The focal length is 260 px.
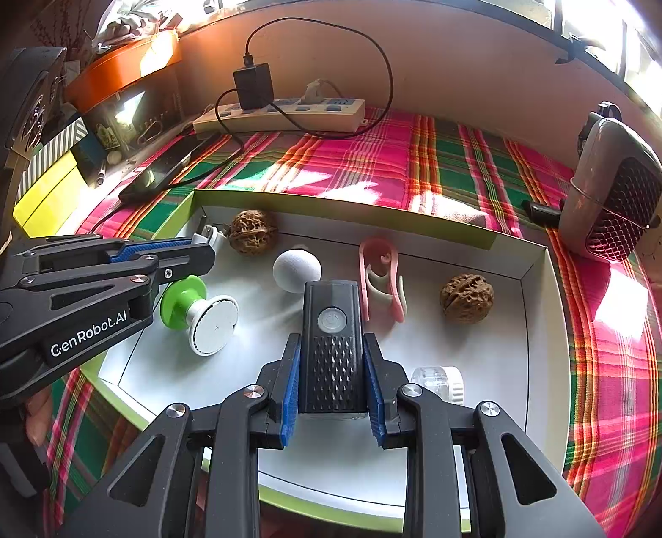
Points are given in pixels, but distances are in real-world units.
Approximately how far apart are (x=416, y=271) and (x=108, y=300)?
15.5cm

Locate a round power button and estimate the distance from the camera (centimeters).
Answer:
(331, 322), 11.3 centimeters

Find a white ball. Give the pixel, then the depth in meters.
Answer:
(297, 270), 0.134 meters

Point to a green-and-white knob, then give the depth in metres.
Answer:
(199,314), 0.108 metres

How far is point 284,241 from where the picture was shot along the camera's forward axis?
0.567ft

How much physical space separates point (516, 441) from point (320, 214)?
0.147m

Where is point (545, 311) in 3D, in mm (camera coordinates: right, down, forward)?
(121, 23, 108)

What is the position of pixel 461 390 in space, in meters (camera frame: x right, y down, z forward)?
(0.053, 0.048, 0.087)

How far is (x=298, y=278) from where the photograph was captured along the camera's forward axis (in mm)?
136

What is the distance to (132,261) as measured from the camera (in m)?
0.090

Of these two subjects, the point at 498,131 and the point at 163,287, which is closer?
the point at 163,287

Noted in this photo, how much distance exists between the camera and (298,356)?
0.102 m

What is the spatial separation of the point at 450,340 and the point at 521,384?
5.3 centimetres

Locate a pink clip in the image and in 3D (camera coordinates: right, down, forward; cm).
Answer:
(379, 276), at (2.6, 0.4, 13.6)

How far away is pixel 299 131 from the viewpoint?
0.963ft

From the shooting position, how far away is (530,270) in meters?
0.132

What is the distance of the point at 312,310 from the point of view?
0.117 meters

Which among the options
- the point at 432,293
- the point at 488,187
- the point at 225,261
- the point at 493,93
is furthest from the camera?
the point at 493,93

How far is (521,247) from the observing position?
12.5 centimetres

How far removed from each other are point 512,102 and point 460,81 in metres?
0.085

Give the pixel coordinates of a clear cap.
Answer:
[439,382]

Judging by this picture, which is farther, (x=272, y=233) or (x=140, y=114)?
(x=140, y=114)
